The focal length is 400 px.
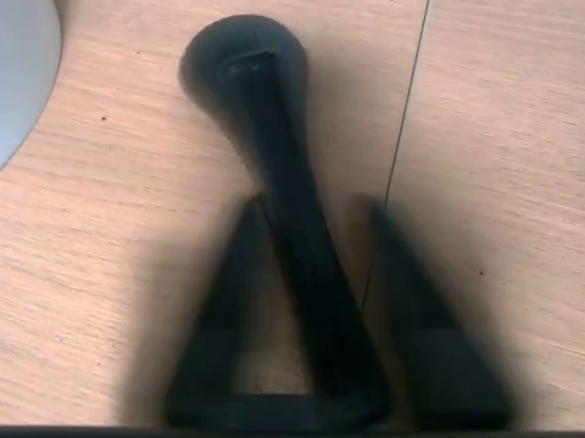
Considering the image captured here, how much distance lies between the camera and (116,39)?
0.158 meters

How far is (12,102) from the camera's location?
0.450ft

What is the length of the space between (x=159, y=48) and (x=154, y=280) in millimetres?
92

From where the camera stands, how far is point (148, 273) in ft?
0.431

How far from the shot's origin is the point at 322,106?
0.484 ft

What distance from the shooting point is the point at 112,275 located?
0.431 feet

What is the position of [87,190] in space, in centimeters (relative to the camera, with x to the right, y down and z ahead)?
(-7.3, -1.0, 14.0)

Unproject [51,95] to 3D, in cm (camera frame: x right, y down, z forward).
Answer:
(-9.3, -4.8, 15.1)

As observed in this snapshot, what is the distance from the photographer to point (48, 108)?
0.490 ft

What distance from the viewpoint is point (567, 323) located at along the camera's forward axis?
124 millimetres

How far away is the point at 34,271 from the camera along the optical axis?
13.2 cm

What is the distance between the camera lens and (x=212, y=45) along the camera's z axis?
124 mm

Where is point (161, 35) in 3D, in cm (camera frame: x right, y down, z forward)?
(-5.2, -7.3, 15.7)

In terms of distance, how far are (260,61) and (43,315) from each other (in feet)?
0.355

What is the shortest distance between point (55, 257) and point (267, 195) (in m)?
0.080

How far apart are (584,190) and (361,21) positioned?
10.2cm

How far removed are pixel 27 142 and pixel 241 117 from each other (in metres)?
0.089

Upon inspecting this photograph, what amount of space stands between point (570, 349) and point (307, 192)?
0.093 meters
